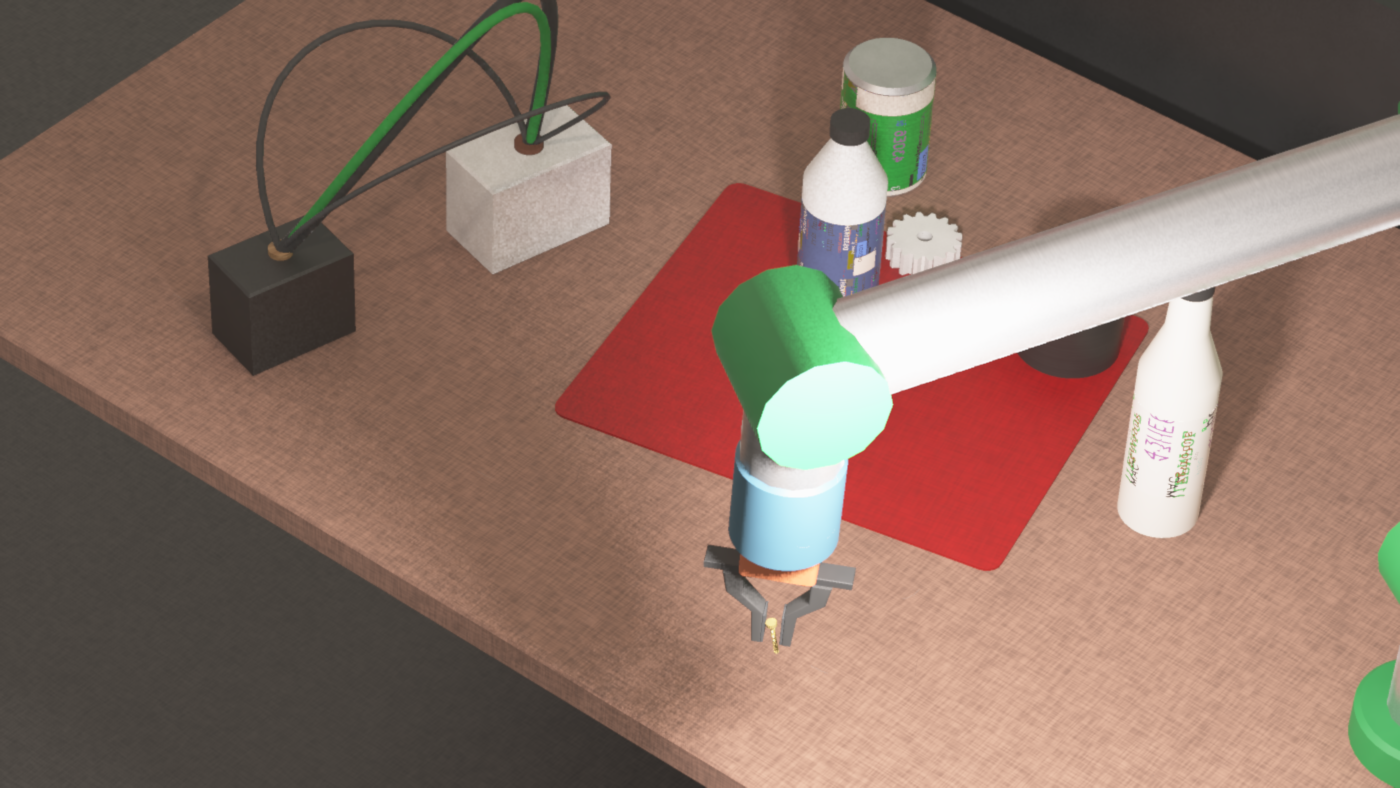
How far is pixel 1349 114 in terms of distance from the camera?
3190mm

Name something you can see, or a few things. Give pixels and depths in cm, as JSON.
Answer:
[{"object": "can", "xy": [893, 105], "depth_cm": 308.8}]

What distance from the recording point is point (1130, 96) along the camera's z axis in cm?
333.5

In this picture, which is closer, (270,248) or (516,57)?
(270,248)

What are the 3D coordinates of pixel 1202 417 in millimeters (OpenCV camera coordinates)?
(358, 17, 2800)

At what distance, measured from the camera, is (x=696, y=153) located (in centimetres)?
318.8

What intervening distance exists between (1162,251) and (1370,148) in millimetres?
141

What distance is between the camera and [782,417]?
7.404 feet

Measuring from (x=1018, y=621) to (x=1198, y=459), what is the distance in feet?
0.581

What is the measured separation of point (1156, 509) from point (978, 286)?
61.4cm

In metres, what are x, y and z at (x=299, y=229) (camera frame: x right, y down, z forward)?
(-0.298, -0.122, 2.920)

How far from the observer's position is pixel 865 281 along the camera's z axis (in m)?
2.995

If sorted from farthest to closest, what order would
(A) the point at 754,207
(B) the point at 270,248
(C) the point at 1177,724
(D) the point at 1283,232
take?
(A) the point at 754,207 → (B) the point at 270,248 → (C) the point at 1177,724 → (D) the point at 1283,232

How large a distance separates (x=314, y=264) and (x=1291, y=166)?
89.4 cm

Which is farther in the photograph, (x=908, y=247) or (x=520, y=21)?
(x=520, y=21)

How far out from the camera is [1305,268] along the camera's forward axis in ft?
10.200

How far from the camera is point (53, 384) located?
9.779 feet

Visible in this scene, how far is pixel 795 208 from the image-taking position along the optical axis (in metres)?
3.137
